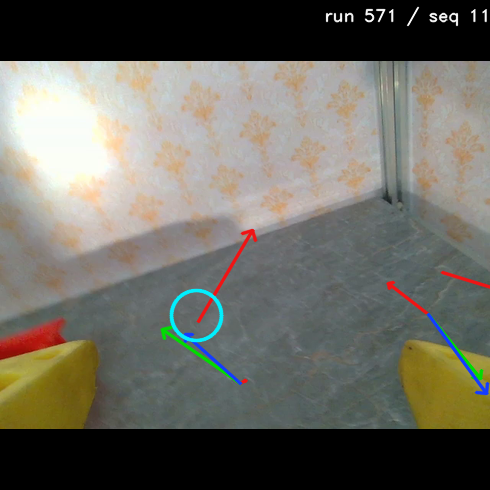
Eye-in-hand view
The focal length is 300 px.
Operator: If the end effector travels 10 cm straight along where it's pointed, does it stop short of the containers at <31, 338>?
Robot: Yep
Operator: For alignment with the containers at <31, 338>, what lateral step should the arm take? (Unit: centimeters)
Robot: Left by 23.4 cm
